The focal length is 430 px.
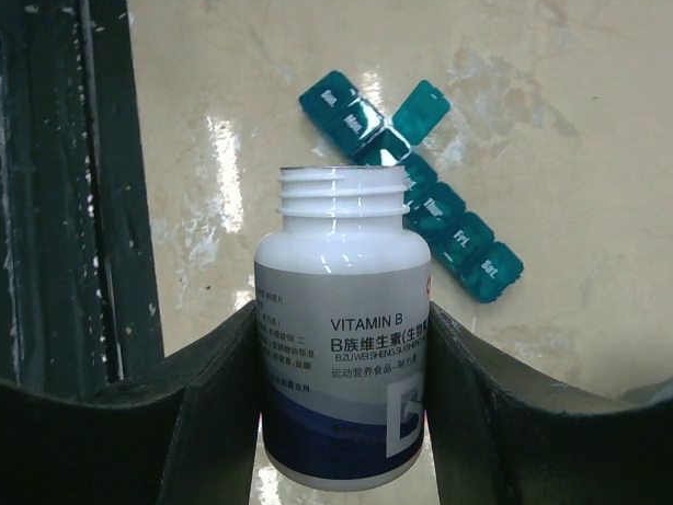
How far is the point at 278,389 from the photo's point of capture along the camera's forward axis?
0.371 ft

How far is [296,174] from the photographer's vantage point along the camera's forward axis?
108mm

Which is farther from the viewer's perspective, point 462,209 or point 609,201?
point 609,201

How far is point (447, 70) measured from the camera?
0.342 m

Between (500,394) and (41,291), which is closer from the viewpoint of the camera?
(500,394)

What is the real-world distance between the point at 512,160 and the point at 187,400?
31.8cm

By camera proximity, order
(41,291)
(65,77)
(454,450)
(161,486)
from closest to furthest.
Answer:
1. (161,486)
2. (454,450)
3. (41,291)
4. (65,77)

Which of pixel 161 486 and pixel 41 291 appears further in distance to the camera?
pixel 41 291

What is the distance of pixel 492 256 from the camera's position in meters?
0.294

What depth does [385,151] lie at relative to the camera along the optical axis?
1.045 feet

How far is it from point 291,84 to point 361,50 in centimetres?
6.3

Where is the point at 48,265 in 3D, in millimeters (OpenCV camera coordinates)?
(-214, 10, 323)

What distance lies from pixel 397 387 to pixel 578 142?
0.997 ft

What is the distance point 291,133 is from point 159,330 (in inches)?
7.04

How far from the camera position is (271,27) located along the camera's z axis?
35.3 cm

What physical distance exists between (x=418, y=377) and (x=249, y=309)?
5.3 cm

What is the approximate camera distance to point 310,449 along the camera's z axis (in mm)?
110

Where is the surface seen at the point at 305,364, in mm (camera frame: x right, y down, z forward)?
(-8, 28, 107)

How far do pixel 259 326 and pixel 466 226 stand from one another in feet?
0.703

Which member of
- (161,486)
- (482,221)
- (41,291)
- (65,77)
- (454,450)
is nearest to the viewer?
(161,486)

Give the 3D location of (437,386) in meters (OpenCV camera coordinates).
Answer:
(0.028, 0.037, 0.117)

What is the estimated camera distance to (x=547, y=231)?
319 millimetres

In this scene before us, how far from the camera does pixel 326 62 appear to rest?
1.136 ft
